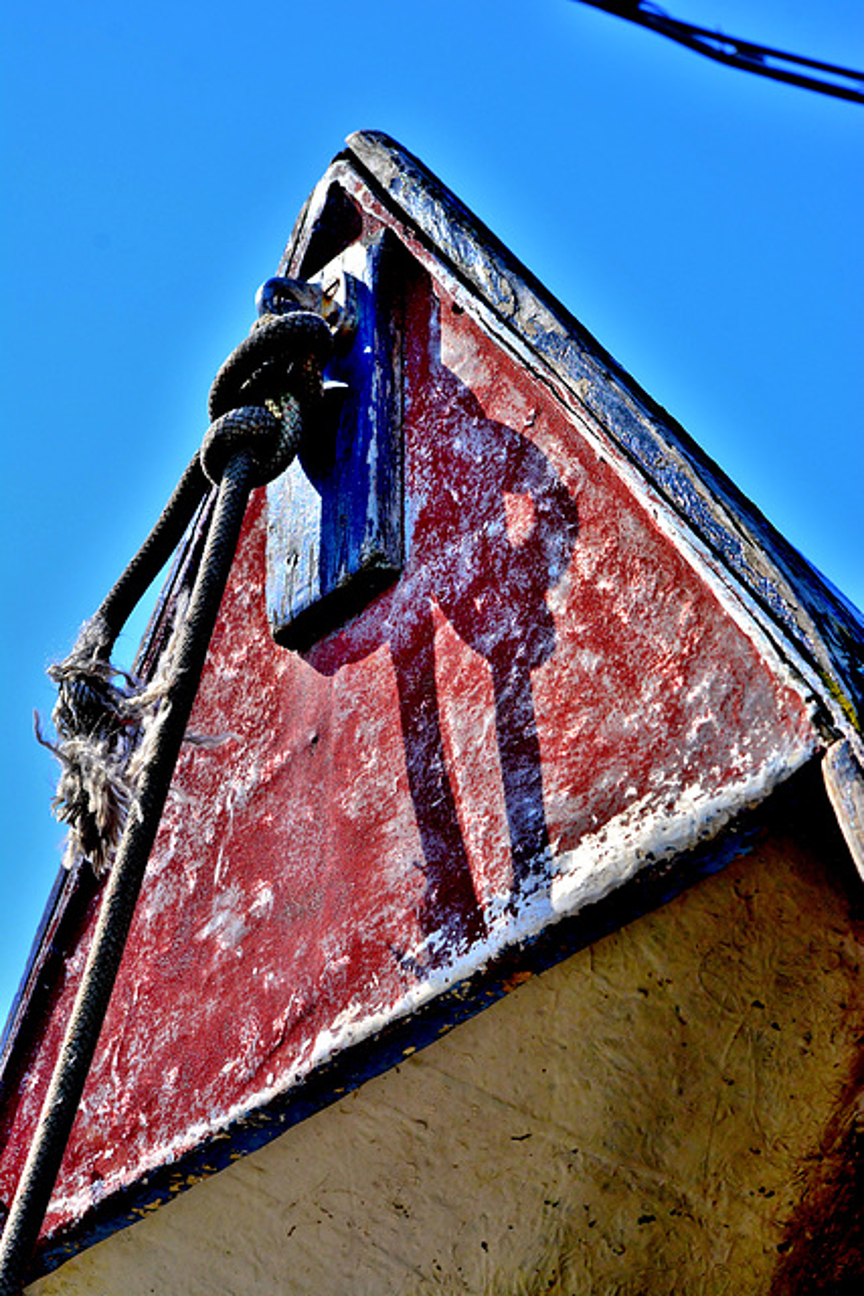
From the camera, how far is point (x=757, y=592), in meters? Round it. Just the number.
1.02
Straight-line distance, the rope knot at pixel (x=251, y=442) to the worn wooden edge at pixel (x=405, y=1039), in meters? Round it. Just the number.
0.39
Distance from camera: which is greater, the rope knot at pixel (x=251, y=442) or the worn wooden edge at pixel (x=405, y=1039)?
rope knot
does point (x=427, y=843) sit further than 0.59 m away from the lens
yes
Depth estimate for point (x=478, y=962), please. (in meters) Round it. Just the number.
1.04
Quick one: depth of point (x=624, y=869), in meters? Round it. Just the number.
1.00
